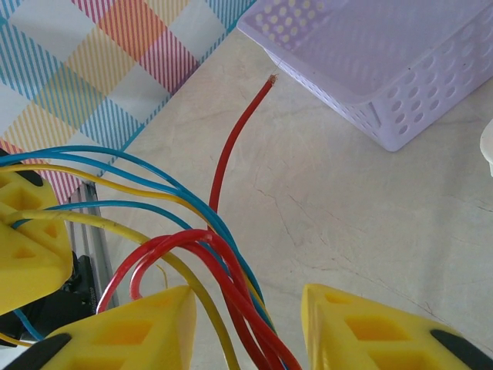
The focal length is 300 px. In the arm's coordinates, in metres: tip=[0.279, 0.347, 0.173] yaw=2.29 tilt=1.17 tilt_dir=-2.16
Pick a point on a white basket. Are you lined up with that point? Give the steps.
White basket: at (393, 80)
Where the gripper would land if it went straight down: (247, 300)
Error right in the image ≈ 0.071 m
Error up in the image ≈ 0.144 m
Image right, in the arm's axes = (cos(yaw), sin(yaw)) = (cos(2.29), sin(2.29)) = (-0.659, 0.752)
Image up, in the arm's axes = (-sin(yaw), cos(yaw)) = (-0.752, -0.659)
Move = error right × image right + error up × image up = 0.071 × (-0.659, 0.752) + 0.144 × (-0.752, -0.659) = (-0.155, -0.042) m
New position = tip + move = (0.279, 0.347) + (-0.155, -0.042) = (0.124, 0.305) m
Length of the move = √((-0.155)² + (-0.042)²) = 0.161 m
Lined up (within 0.02 m)? 0.161 ≥ 0.02, so no
